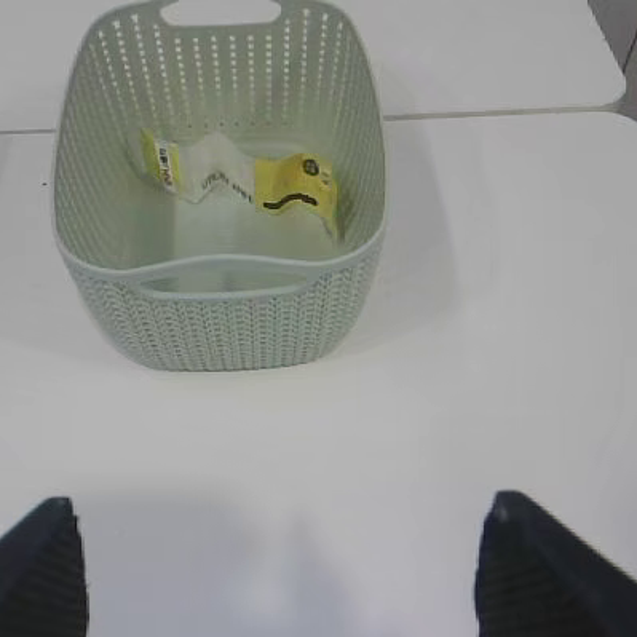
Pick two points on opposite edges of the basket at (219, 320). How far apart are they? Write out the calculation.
Physical span ~ 15.8 cm
Edges: (53, 185), (385, 185)
Span in the image = 385 - 53 = 332 px
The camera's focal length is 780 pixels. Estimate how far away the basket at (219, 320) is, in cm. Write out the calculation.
Depth = focal length * physical span / span in the image = 780 * 15.8 / 332 = 37.1 cm
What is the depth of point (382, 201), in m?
0.366
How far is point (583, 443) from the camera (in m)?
0.378
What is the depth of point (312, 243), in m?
0.456
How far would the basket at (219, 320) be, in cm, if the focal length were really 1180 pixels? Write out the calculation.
Depth = focal length * physical span / span in the image = 1180 * 15.8 / 332 = 56.2 cm
